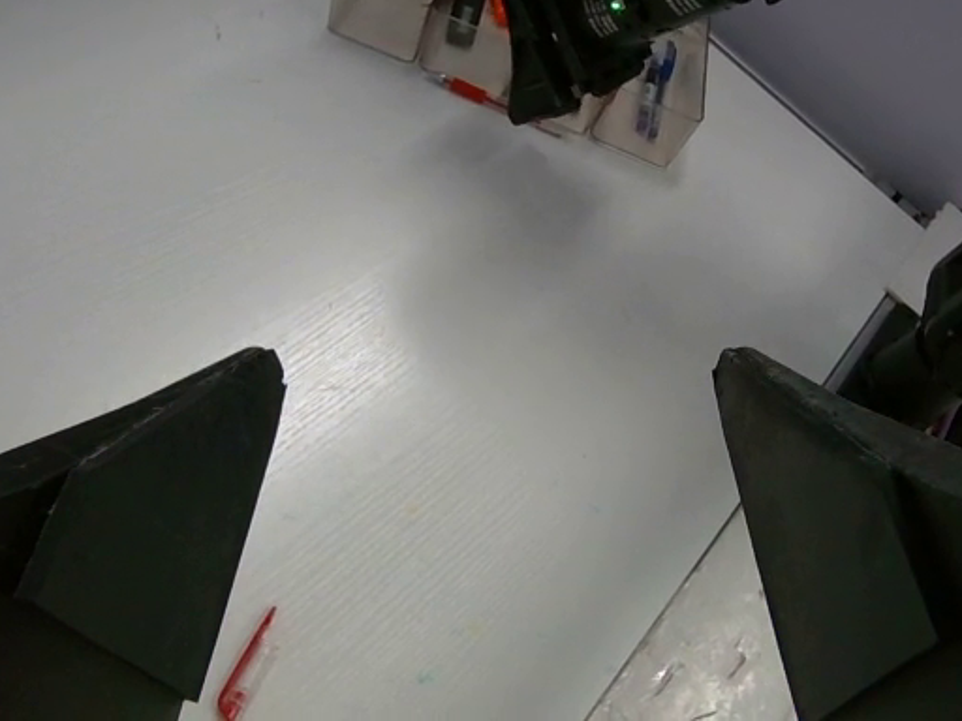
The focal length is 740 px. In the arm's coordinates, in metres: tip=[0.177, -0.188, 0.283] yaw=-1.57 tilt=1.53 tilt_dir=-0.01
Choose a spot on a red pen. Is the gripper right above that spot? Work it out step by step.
Red pen: at (250, 669)
Where the gripper would land: (330, 629)
Error right in the image ≈ -0.034 m
Error up in the image ≈ -0.019 m
Image right, in the arm's axes = (cos(yaw), sin(yaw)) = (cos(-1.57), sin(-1.57)) = (0.001, -1.000)
Image up, in the arm's axes = (-sin(yaw), cos(yaw)) = (1.000, 0.001)
Move = error right * image right + error up * image up = -0.034 * (0.001, -1.000) + (-0.019) * (1.000, 0.001) = (-0.019, 0.034) m
Target = tip + move = (0.177, -0.188) + (-0.019, 0.034) = (0.158, -0.154) m
Distance to move = sqrt((-0.019)^2 + 0.034^2) = 0.039 m
Lined up (within 0.02 m)? 0.039 >= 0.02, so no
